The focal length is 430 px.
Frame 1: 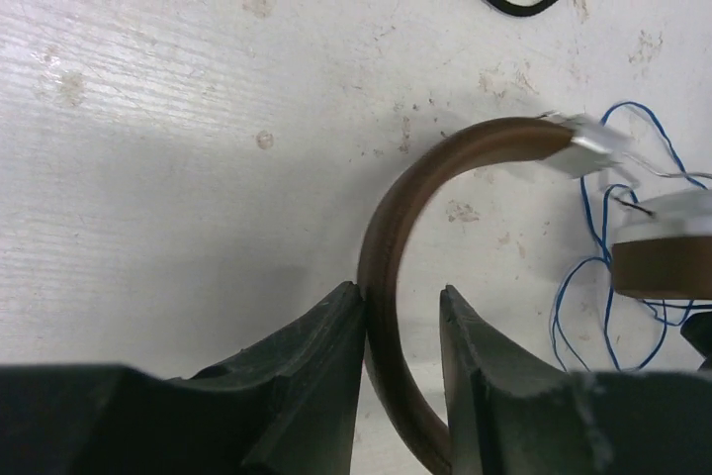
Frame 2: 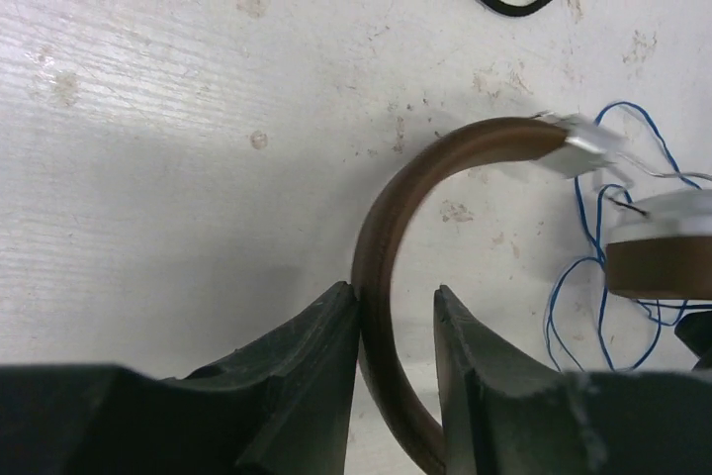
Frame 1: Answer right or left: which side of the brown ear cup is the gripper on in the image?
Left.
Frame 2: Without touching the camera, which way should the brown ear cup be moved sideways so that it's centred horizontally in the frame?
Left.
